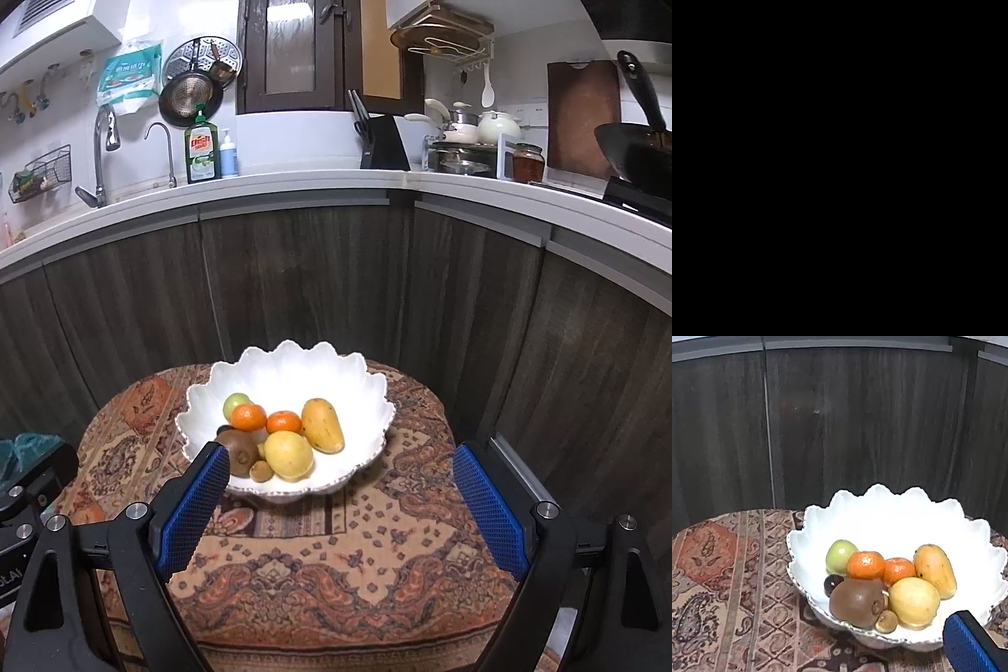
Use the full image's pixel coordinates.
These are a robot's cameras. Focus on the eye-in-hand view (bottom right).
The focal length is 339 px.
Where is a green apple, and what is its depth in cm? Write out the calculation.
Position in the image: (840, 556)
Endpoints: (831, 574), (847, 540)
Apparent size = √((847 − 831)² + (574 − 540)²) = 38 px
Real size ≈ 4.7 cm
Depth = focal length × real size / apparent size = 339 × 4.7 / 38 = 41.9 cm
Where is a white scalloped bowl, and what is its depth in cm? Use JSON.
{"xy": [968, 550], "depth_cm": 43.5}
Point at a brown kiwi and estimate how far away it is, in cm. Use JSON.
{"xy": [856, 602], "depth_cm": 35.1}
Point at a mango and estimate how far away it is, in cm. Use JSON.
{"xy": [935, 571], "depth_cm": 39.8}
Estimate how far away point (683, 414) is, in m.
0.567
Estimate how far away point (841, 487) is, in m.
0.737
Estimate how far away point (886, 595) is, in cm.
38.2
